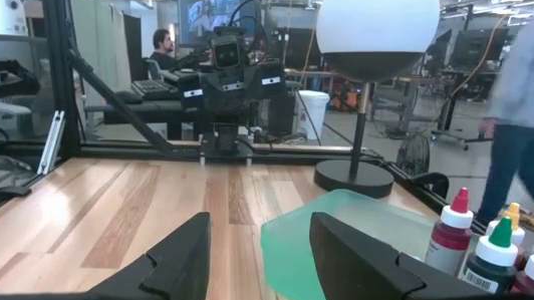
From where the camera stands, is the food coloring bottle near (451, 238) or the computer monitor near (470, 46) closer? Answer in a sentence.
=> Measured from the camera, the closer of the food coloring bottle near (451, 238) and the computer monitor near (470, 46) is the food coloring bottle.
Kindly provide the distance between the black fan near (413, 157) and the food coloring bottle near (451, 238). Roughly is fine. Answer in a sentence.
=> Measured point to point, the black fan near (413, 157) and the food coloring bottle near (451, 238) are 228 centimeters apart.
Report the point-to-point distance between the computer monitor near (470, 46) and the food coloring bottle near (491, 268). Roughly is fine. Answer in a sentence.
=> The vector from the computer monitor near (470, 46) to the food coloring bottle near (491, 268) has a length of 528 centimeters.
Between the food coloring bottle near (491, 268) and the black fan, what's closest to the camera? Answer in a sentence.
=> Between the food coloring bottle near (491, 268) and the black fan, the one that comes first in depth is the food coloring bottle.
